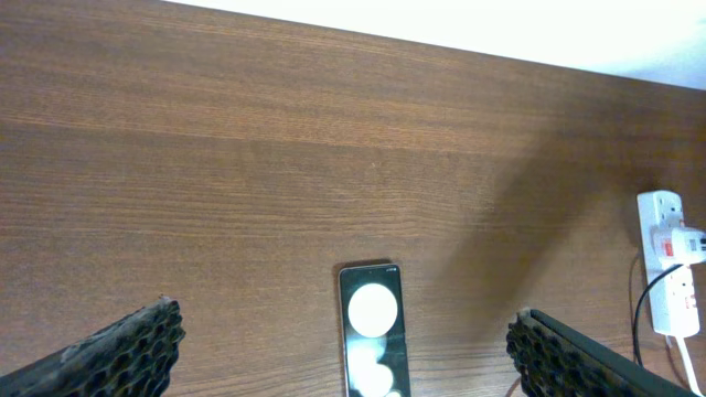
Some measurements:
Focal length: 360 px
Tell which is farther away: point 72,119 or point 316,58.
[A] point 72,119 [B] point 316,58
B

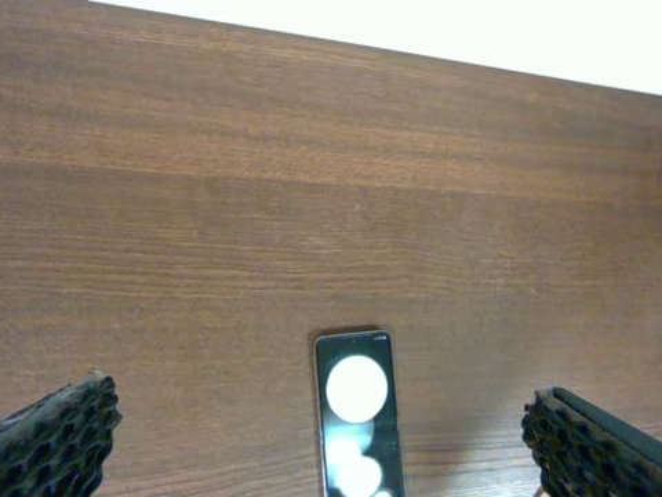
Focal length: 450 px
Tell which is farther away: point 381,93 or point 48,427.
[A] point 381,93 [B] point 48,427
A

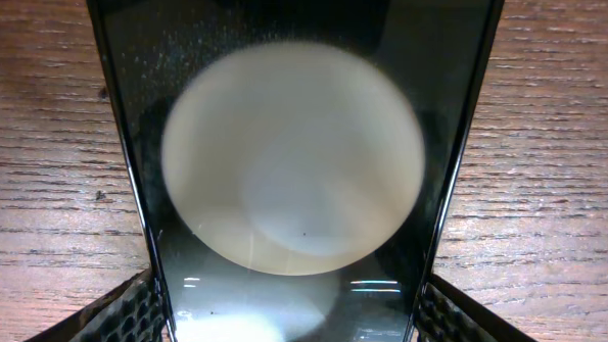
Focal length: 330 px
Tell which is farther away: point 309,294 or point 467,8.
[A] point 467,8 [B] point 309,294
B

